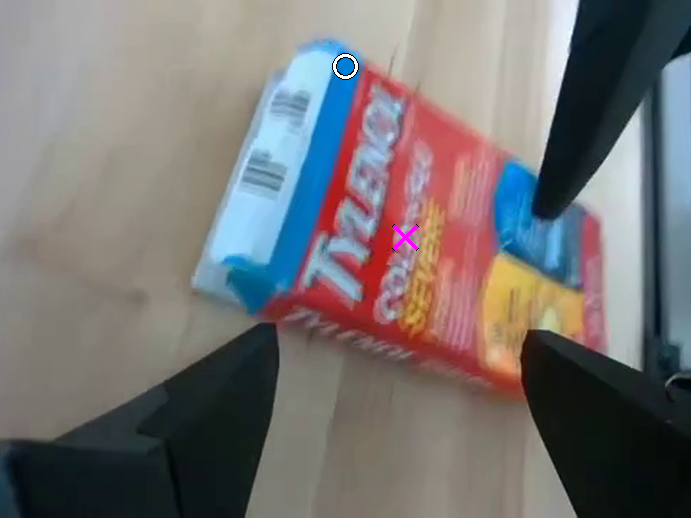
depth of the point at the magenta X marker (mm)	132
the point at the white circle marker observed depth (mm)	132
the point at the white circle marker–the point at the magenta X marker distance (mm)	51
